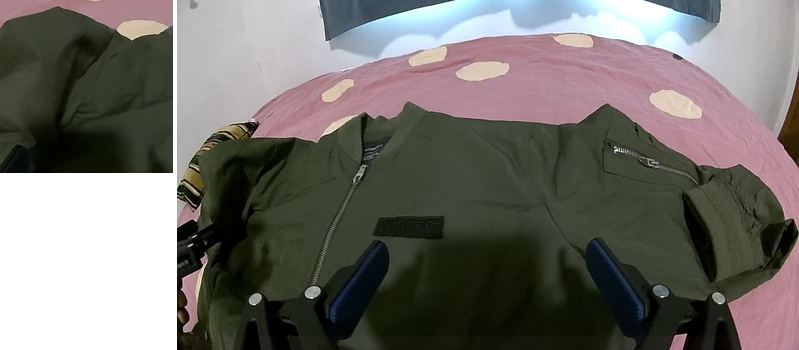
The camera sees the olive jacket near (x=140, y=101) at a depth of 25.0 cm.
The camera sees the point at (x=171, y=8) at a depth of 43.7 cm.
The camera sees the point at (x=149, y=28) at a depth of 38.5 cm.
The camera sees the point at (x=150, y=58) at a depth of 30.1 cm.
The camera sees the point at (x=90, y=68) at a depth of 30.1 cm.
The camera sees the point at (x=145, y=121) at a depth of 23.2 cm.
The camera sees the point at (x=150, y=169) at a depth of 19.2 cm.
